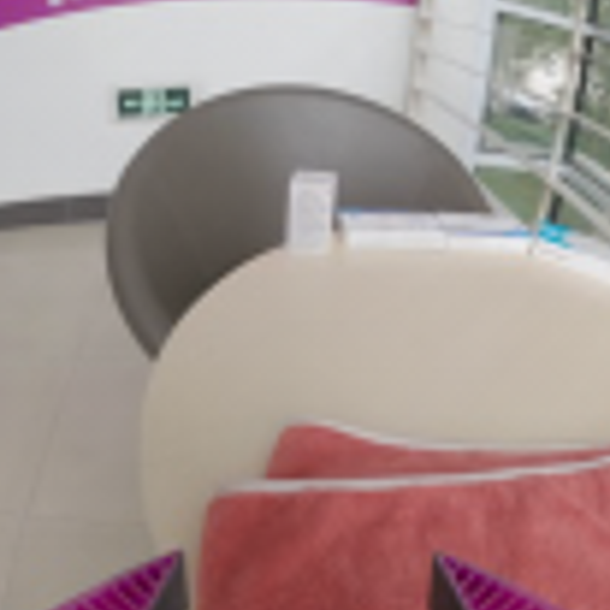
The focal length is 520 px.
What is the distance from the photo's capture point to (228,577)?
0.707ft

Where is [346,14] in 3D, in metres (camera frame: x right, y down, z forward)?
(0.170, -1.269, 1.992)

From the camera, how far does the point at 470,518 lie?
0.806 feet

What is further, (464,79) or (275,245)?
(464,79)

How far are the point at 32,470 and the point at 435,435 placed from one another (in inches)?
47.71

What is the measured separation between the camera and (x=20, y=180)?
7.463ft

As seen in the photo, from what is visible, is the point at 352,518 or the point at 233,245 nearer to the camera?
the point at 352,518

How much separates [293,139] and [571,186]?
82.10 inches

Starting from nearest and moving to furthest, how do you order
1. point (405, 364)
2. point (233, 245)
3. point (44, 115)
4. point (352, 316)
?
point (405, 364) → point (352, 316) → point (233, 245) → point (44, 115)

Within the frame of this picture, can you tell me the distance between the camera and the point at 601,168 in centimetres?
240.8

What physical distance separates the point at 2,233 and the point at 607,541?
279.0 centimetres

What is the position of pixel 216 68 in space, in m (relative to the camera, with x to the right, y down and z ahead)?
(-0.388, -1.052, 2.095)

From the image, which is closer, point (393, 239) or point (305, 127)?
point (393, 239)

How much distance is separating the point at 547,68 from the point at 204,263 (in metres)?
2.14

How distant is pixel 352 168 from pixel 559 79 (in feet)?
5.94

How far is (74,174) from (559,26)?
2481 mm

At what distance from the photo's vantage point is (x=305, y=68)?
2124 mm

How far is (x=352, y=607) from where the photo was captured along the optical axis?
0.663 feet

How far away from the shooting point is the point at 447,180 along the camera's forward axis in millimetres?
1123

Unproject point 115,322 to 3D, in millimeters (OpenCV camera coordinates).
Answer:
(-659, 50, 1724)

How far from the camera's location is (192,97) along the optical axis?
2162mm

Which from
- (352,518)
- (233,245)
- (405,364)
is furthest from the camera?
(233,245)

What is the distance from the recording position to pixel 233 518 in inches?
9.60
